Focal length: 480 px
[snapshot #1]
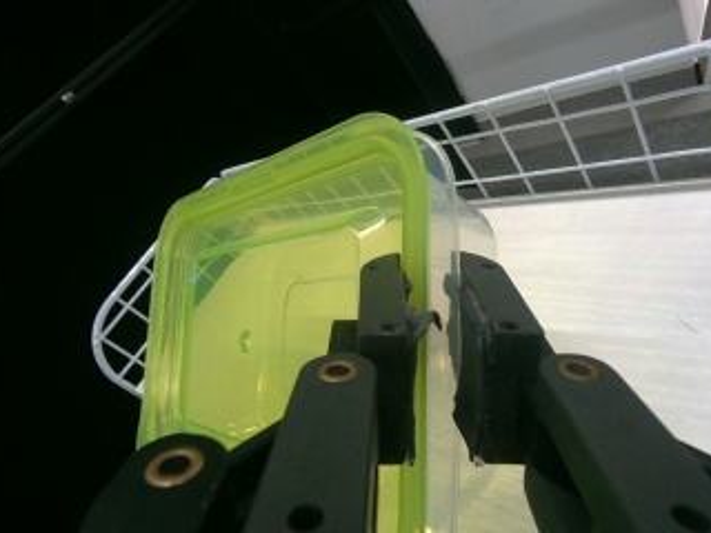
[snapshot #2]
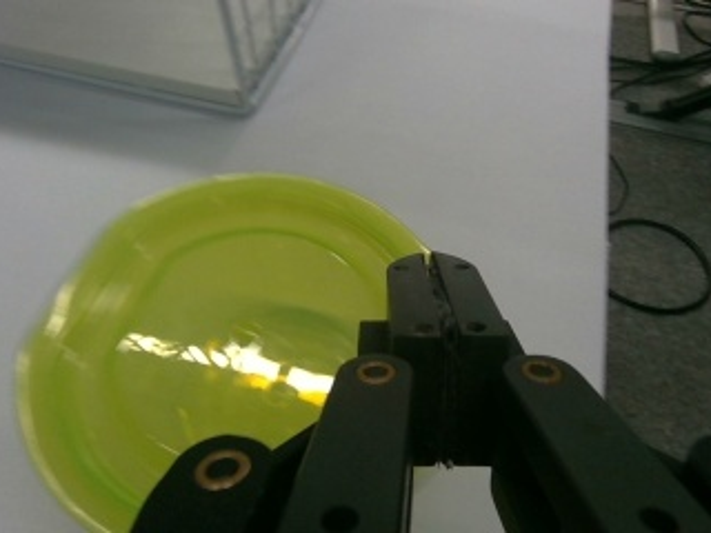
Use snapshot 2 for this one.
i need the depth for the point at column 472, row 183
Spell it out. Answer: twenty-three centimetres
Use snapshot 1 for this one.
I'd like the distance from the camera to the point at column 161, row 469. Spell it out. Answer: six centimetres
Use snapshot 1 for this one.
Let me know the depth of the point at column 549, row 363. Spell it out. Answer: seven centimetres
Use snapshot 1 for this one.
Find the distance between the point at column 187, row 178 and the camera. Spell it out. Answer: one hundred twenty-one centimetres
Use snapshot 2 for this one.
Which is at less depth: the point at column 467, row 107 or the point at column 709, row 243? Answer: the point at column 467, row 107
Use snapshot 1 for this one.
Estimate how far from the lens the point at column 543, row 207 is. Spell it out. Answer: twenty centimetres
